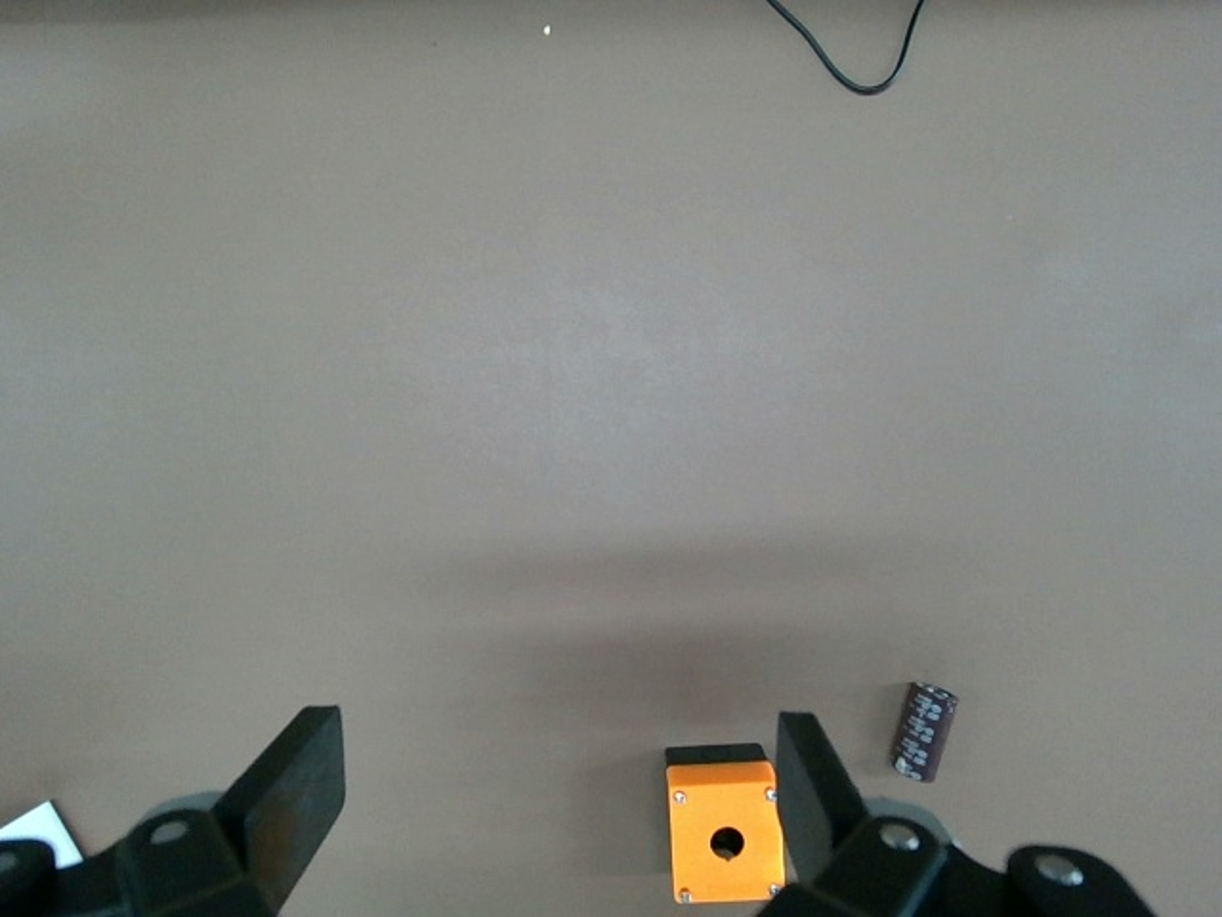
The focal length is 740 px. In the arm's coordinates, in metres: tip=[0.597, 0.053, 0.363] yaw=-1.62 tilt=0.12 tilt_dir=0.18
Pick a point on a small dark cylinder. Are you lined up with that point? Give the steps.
Small dark cylinder: at (927, 730)
Where the gripper would land: (610, 544)
Gap right in the picture ≈ 0.217 m
Gap up in the picture ≈ -0.130 m
Picture right, in the arm's axes = (cos(yaw), sin(yaw)) = (cos(-1.62), sin(-1.62)) = (-0.049, -0.999)
Picture up, in the arm's axes = (-sin(yaw), cos(yaw)) = (0.999, -0.049)
Move = gap right × picture right + gap up × picture up = 0.217 × (-0.049, -0.999) + (-0.130) × (0.999, -0.049) = (-0.141, -0.210) m
New position = tip + move = (0.597, 0.053) + (-0.141, -0.210) = (0.456, -0.157) m
Distance to move = √((-0.141)² + (-0.210)²) = 0.253 m
Lined up (within 0.02 m)? 0.253 ≥ 0.02, so no
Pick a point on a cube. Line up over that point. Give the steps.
Cube: at (722, 833)
Where the gripper would land: (610, 544)
Gap right in the picture ≈ 0.074 m
Gap up in the picture ≈ -0.193 m
Picture right, in the arm's axes = (cos(yaw), sin(yaw)) = (cos(-1.62), sin(-1.62)) = (-0.049, -0.999)
Picture up, in the arm's axes = (-sin(yaw), cos(yaw)) = (0.999, -0.049)
Move = gap right × picture right + gap up × picture up = 0.074 × (-0.049, -0.999) + (-0.193) × (0.999, -0.049) = (-0.196, -0.064) m
New position = tip + move = (0.597, 0.053) + (-0.196, -0.064) = (0.401, -0.011) m
Distance to move = √((-0.196)² + (-0.064)²) = 0.206 m
Lined up before the move (within 0.02 m)? 0.206 ≥ 0.02, so no
